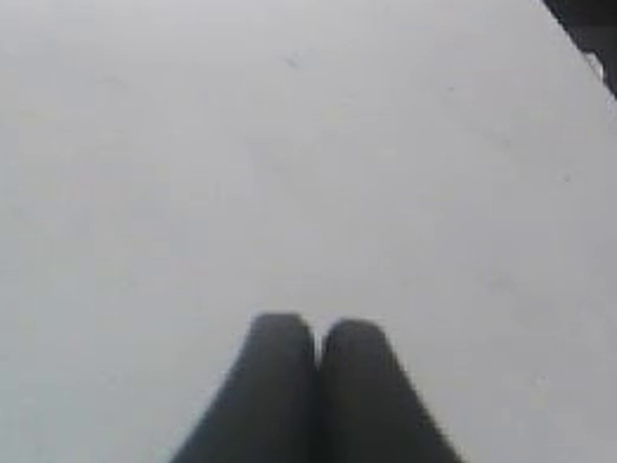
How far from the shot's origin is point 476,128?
1.415 feet

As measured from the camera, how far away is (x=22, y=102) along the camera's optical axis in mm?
411

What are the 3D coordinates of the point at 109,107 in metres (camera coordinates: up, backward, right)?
(0.044, -0.415, -0.071)

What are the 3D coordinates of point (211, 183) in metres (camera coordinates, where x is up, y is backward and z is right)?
(0.016, -0.391, -0.033)

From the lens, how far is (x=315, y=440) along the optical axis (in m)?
0.10

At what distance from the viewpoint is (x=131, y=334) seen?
33.8 centimetres

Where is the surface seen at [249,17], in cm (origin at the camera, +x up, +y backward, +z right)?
(8.7, -46.9, -2.4)

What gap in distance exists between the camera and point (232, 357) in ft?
1.10

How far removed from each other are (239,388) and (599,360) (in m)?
0.27

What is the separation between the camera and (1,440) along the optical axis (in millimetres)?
307

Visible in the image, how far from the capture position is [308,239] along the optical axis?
375mm

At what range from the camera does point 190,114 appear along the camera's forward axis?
1.368 ft

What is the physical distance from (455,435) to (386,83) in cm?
16.5

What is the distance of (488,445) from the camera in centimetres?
32.3

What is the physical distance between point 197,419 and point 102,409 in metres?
0.03

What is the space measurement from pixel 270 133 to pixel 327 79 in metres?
0.04
